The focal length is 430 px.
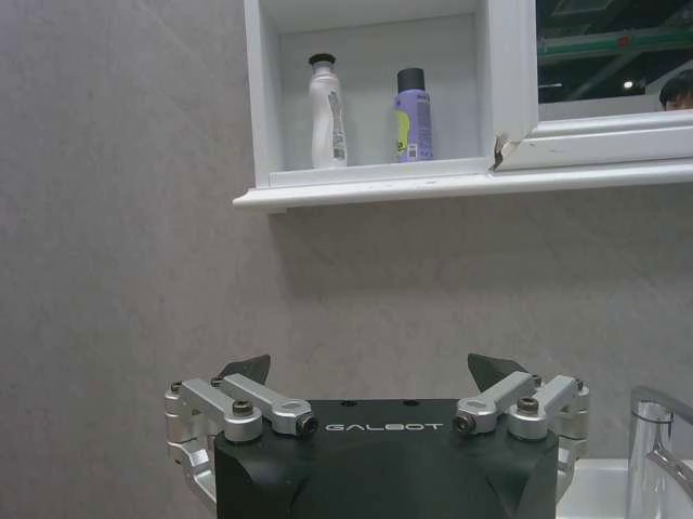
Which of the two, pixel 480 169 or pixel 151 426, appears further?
pixel 151 426

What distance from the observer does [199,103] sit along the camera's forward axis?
1.520ft

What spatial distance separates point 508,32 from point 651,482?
0.40 metres

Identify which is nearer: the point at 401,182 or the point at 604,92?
the point at 401,182

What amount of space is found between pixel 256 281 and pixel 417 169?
0.710 feet

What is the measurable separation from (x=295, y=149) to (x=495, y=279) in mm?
246

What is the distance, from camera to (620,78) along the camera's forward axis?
0.52m

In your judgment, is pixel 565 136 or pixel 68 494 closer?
pixel 565 136

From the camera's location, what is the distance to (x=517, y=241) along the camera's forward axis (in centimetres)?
43.5

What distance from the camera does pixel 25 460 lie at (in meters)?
0.53

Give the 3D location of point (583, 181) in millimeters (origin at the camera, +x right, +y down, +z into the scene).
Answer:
(192, -67, 346)

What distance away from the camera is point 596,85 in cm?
51.4

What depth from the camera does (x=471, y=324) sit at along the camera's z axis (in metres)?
0.45

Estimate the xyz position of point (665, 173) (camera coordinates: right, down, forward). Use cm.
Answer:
(25.0, -7.1, 33.4)

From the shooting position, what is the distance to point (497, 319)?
44.4 centimetres

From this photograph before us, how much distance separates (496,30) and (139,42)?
1.219 ft

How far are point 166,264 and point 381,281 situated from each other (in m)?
0.24

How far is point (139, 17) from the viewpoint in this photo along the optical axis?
0.46m

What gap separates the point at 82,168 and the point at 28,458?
364 millimetres

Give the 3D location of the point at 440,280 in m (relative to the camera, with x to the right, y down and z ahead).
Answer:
(0.097, 0.018, 0.448)

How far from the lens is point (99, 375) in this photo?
1.656ft
